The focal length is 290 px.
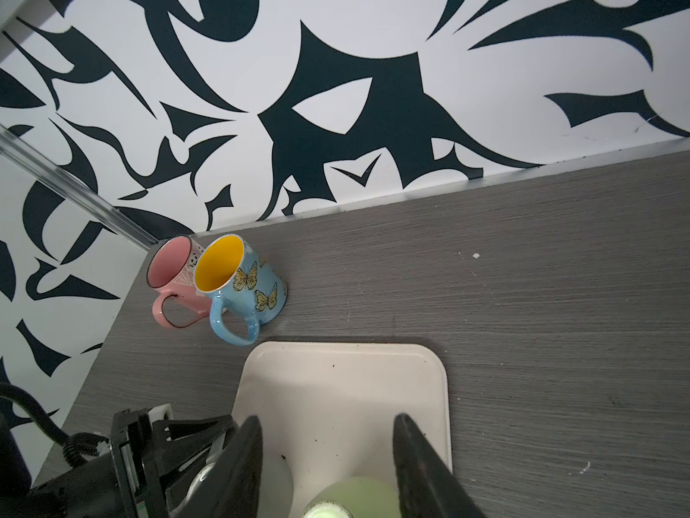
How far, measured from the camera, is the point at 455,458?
28.2cm

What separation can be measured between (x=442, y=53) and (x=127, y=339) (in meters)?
0.692

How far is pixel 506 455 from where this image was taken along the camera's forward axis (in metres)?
0.270

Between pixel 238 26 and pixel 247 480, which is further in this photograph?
pixel 238 26

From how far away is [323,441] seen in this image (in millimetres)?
329

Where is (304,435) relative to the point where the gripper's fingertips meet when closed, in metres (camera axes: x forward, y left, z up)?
(0.245, 0.044, -0.143)

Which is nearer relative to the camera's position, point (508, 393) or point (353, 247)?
point (508, 393)

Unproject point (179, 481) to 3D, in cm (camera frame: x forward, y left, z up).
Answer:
(24.9, 14.8, -18.5)

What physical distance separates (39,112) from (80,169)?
0.121 metres

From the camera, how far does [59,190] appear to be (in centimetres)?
57.1

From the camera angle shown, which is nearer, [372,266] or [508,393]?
[508,393]

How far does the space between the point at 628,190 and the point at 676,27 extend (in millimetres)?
143

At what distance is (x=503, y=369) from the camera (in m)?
0.303

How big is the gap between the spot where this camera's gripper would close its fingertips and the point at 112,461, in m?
0.264

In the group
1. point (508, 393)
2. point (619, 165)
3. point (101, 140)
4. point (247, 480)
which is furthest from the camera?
point (101, 140)

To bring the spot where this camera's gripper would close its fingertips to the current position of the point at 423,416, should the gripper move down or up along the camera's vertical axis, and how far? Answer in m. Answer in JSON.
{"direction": "down", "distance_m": 0.102}

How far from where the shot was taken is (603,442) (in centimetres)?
25.2

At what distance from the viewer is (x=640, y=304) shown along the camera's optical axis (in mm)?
290

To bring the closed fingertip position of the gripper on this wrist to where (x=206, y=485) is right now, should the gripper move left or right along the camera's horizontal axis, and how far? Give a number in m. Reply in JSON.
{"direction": "left", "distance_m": 0.029}

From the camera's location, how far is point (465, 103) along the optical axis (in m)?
0.377

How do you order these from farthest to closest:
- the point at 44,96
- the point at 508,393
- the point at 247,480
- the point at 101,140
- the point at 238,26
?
the point at 101,140, the point at 44,96, the point at 238,26, the point at 508,393, the point at 247,480

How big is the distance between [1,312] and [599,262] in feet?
2.980

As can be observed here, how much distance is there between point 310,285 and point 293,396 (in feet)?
0.496

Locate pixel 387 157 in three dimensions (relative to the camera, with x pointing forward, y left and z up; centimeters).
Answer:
(45.4, -6.5, 14.6)

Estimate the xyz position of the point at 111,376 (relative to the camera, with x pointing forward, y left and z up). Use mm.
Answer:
(520, 438, -205)

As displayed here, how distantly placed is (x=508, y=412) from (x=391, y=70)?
14.62 inches

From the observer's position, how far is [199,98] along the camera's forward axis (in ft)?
1.357
